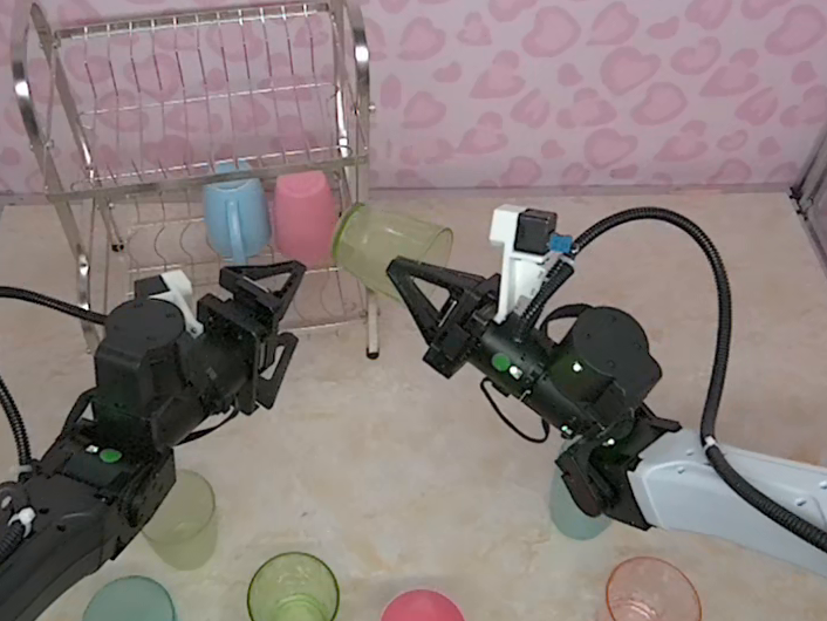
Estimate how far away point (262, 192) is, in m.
1.06
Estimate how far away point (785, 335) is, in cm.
108.0
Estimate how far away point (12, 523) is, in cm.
54.3
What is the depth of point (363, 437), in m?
0.99
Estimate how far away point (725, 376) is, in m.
0.67
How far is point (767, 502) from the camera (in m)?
0.55
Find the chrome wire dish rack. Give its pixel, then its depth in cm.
(244, 101), 117.3 cm
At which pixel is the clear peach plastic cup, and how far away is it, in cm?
(649, 608), 85.8 cm
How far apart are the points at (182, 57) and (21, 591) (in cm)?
75.6
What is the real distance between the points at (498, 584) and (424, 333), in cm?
31.4
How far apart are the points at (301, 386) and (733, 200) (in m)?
0.67
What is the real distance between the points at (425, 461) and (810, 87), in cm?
70.3
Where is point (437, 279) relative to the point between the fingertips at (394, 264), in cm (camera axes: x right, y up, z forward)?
3.5, -1.3, -2.9
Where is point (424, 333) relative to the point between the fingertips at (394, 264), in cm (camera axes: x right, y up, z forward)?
2.5, -5.9, -1.9
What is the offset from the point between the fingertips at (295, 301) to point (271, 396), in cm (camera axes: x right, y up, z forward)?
-2.0, -8.4, -2.8
